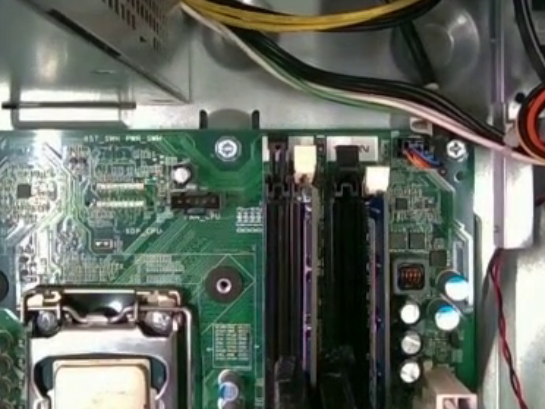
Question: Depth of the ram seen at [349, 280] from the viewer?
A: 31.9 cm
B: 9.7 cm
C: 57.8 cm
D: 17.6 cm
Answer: D

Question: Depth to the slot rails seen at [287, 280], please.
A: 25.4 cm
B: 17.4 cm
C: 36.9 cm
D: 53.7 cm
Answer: B

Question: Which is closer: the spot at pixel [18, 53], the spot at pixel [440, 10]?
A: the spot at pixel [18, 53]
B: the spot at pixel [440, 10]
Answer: A

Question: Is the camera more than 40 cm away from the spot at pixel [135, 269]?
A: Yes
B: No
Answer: B

